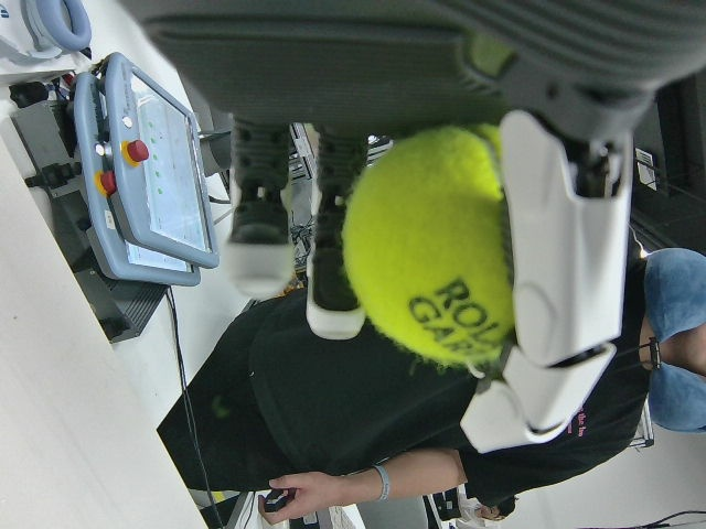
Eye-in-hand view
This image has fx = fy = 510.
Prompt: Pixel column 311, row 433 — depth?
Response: Approx. 88.6 cm

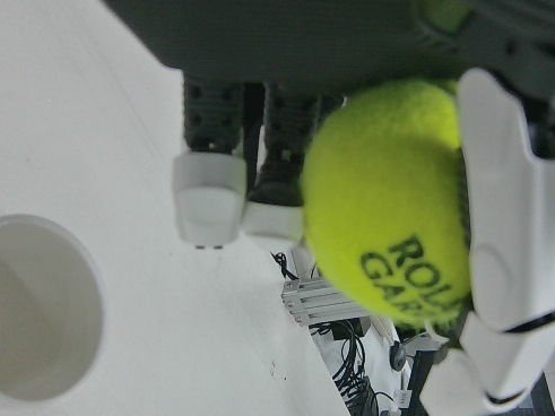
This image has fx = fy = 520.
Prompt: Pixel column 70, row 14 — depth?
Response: Approx. 42.0 cm

